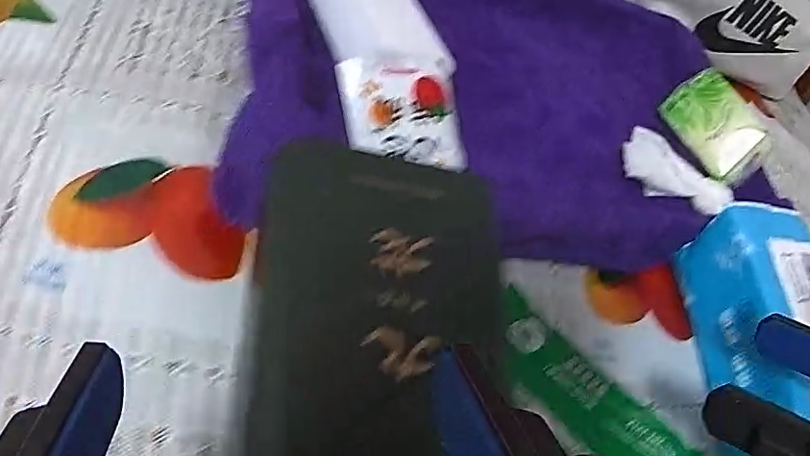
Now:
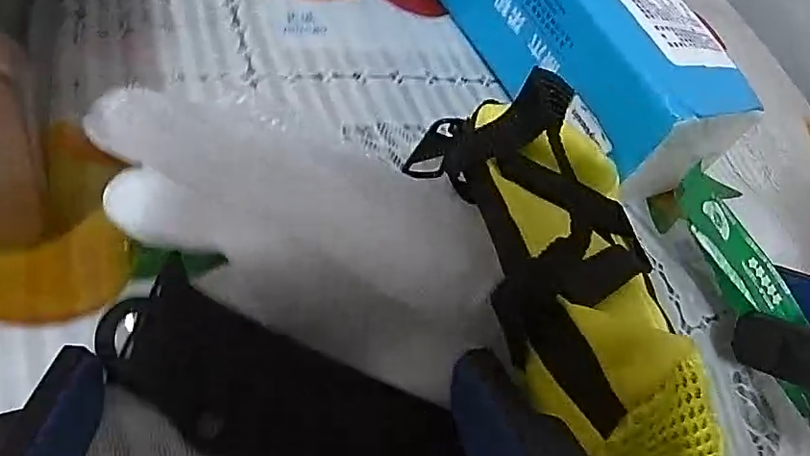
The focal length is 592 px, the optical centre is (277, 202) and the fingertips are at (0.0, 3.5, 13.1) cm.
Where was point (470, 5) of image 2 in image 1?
[712, 342]
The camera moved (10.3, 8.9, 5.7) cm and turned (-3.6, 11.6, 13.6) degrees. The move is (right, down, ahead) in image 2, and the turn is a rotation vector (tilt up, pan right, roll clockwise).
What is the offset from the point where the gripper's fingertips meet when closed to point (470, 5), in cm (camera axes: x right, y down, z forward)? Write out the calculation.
Same point in image 1: (712, 342)
Lens distortion: too large to triangulate
Estimated depth ≈ 22.3 cm
Right of the camera ≈ 7.9 cm
Down from the camera ≈ -8.1 cm
From the fingertips = (right, down, depth) - fingertips = (7.9, -8.1, 22.3) - (0.0, 3.5, 13.1) = (7.9, -11.6, 9.2) cm
Between the fingers? no
